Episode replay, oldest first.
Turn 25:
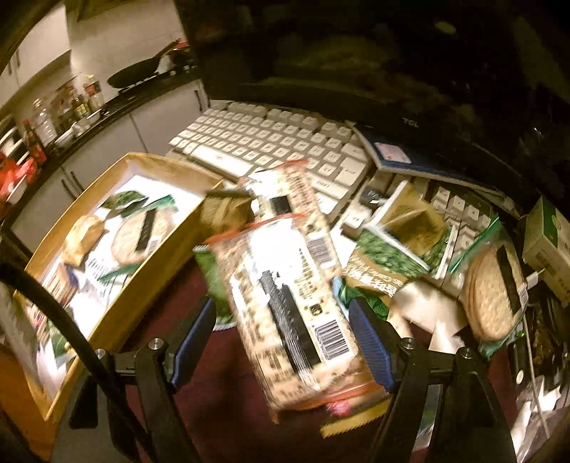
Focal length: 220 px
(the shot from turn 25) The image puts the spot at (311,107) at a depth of 221 millimeters.
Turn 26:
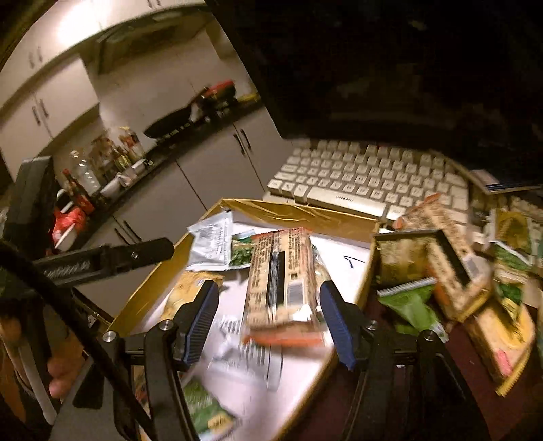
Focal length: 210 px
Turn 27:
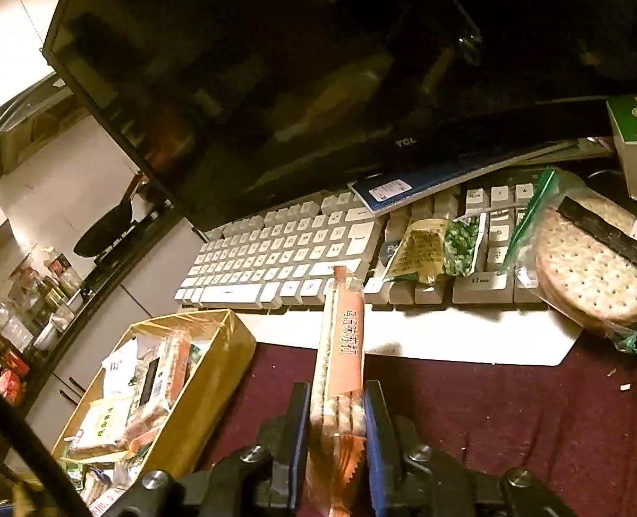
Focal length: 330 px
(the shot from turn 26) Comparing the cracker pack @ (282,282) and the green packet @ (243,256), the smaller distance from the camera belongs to the cracker pack.
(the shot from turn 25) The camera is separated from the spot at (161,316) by 156 millimeters.
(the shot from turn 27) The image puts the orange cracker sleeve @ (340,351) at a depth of 131 millimeters.
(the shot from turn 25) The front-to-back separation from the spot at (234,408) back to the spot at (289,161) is 75 millimeters.
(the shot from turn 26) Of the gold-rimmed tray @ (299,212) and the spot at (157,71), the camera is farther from the spot at (157,71).
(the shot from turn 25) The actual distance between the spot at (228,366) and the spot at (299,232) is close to 106 millimeters.
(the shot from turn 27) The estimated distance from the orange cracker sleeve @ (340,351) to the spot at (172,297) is 1081 millimeters.
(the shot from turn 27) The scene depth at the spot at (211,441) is 206 millimeters.
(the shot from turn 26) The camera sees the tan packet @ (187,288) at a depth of 216 millimeters.
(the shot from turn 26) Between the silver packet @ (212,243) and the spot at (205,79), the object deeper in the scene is the spot at (205,79).
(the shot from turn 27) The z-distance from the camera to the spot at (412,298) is 197 millimeters.
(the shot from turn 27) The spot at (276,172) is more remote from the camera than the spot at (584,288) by 234 millimeters.
